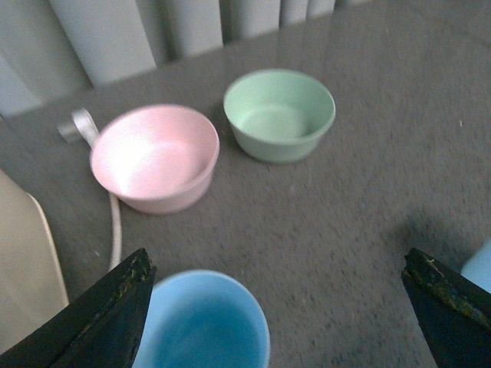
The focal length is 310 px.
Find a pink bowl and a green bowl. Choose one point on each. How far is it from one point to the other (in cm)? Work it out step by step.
Pink bowl: pixel (154, 156), depth ≈ 34.1 cm
Green bowl: pixel (280, 111), depth ≈ 38.9 cm
Offset in the image plane ≈ 15.8 cm
Depth offset = 38.9 − 34.1 = 4.8 cm
Straight-line distance = √(offset in the image plane² + depth offset²) = √(15.8² + 4.8²) = 16.5 cm
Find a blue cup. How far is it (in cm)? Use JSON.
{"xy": [209, 333], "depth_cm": 22.0}
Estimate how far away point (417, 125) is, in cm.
38.1
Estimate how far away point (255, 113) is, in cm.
38.5
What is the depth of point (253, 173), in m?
0.332
